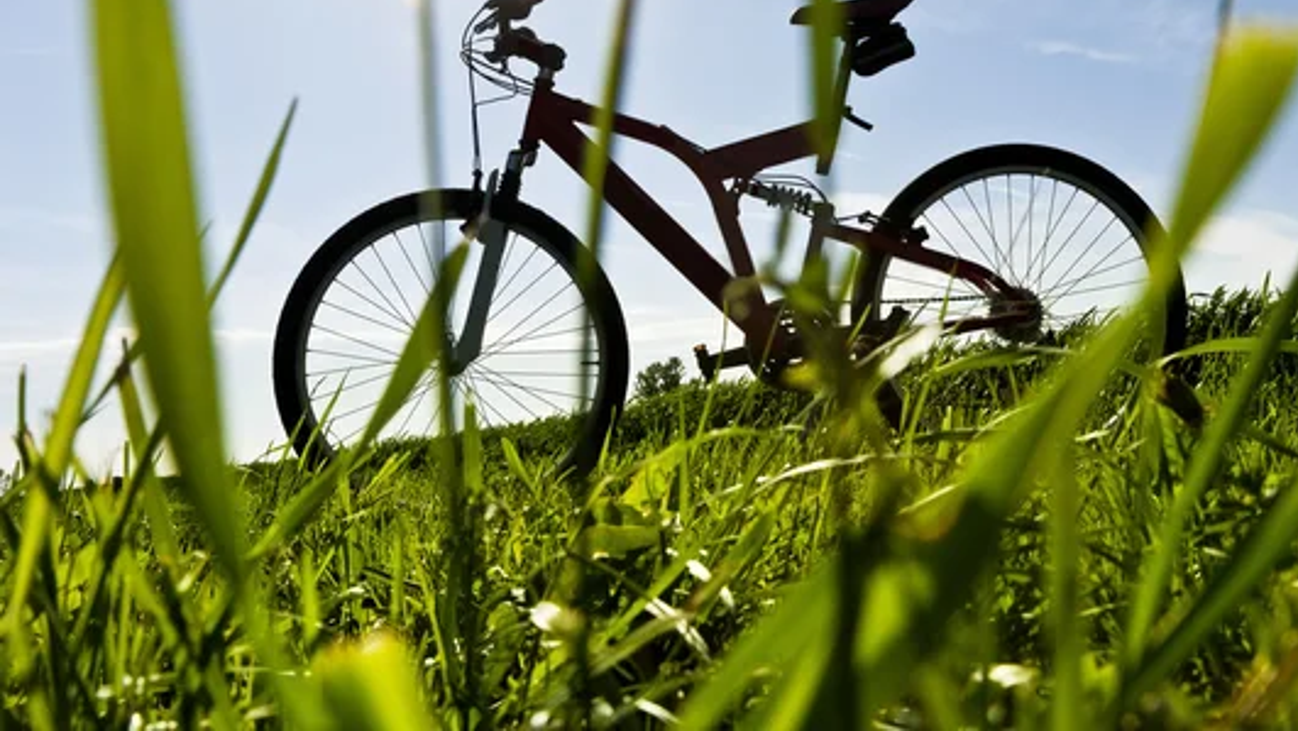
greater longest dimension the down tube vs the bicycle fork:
The down tube.
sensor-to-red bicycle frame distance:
391cm.
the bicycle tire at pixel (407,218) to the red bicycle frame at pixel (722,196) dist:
61cm.
